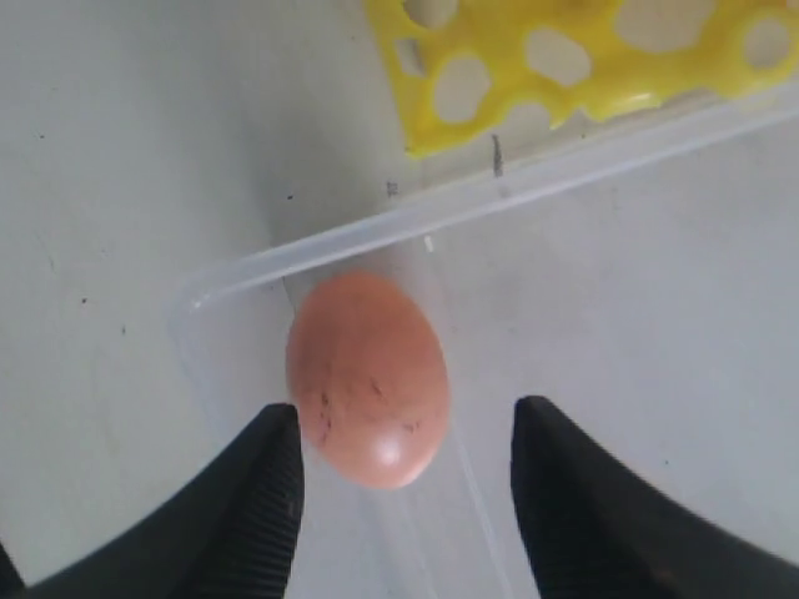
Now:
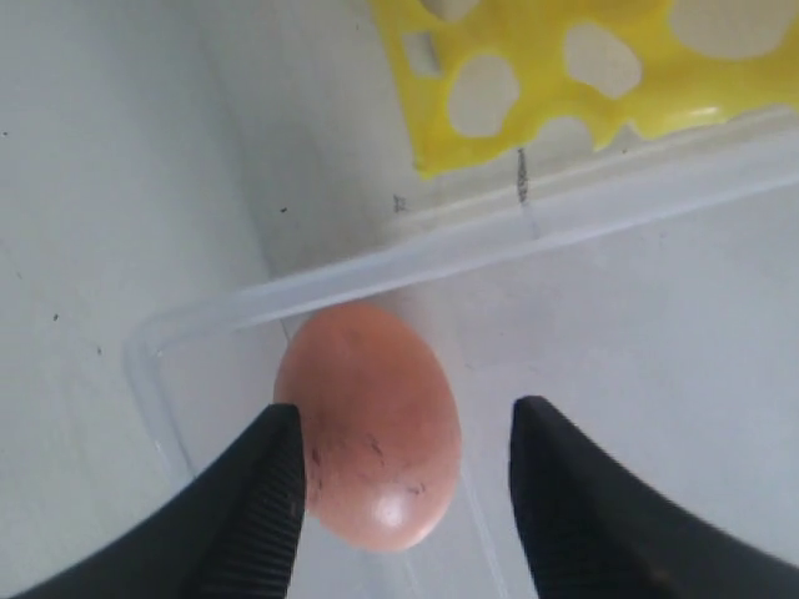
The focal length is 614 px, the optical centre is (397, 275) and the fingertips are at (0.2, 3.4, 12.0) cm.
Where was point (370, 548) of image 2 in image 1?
[371, 485]
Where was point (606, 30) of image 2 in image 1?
[561, 32]
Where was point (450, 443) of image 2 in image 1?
[439, 386]
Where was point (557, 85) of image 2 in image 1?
[521, 77]
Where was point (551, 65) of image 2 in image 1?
[514, 60]
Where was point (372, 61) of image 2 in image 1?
[367, 64]
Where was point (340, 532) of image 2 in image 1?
[346, 471]
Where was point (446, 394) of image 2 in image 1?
[434, 344]
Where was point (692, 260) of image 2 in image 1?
[639, 224]
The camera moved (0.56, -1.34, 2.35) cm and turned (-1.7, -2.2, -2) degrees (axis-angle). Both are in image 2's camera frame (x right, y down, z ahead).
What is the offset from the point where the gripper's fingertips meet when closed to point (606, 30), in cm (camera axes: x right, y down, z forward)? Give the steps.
In image 1: (561, 32)
Lens distortion: small
Corrected for the turn = (561, 32) rotated by (1.7, 2.2, 2) degrees = (598, 14)
Disparity in y = 14 - 30 = -16 px
Pixels from centre = 14 - 275 = -261 px
Depth = (focal length · move down - pixels from centre · move ahead) / disparity = (614 · (-1.34) - (-261) · 2.35) / (-16) = (-822.76 - (-613.35)) / (-16) = -209.41 / (-16) = 13.1 cm
Right of the camera = (x - centre x) · depth / focal length = (606 - 397) · 13.1 / 614 = 4.5 cm
Down from the camera = (y - centre y) · depth / focal length = (30 - 275) · 13.1 / 614 = -5.2 cm
From the fingertips = (right, down, depth) - fingertips = (4.5, -5.2, 13.1) - (0.2, 3.4, 12.0) = (4.3, -8.6, 1.1) cm
If I closed now, would that point be between the fingertips? no
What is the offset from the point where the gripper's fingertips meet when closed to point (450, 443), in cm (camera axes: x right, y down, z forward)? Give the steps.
In image 1: (439, 386)
Lens distortion: small
Corrected for the turn = (439, 386) rotated by (1.7, 2.2, 2) degrees = (459, 369)
Disparity in y = 369 - 443 = -74 px
Pixels from centre = 369 - 275 = 94 px
Depth = (focal length · move down - pixels from centre · move ahead) / disparity = (614 · (-1.34) - 94 · 2.35) / (-74) = (-822.76 - 220.9) / (-74) = -1043.66 / (-74) = 14.1 cm
Right of the camera = (x - centre x) · depth / focal length = (450 - 397) · 14.1 / 614 = 1.2 cm
Down from the camera = (y - centre y) · depth / focal length = (443 - 275) · 14.1 / 614 = 3.9 cm
From the fingertips = (right, down, depth) - fingertips = (1.2, 3.9, 14.1) - (0.2, 3.4, 12.0) = (1.0, 0.5, 2.1) cm
If I closed now, would that point be between the fingertips? no
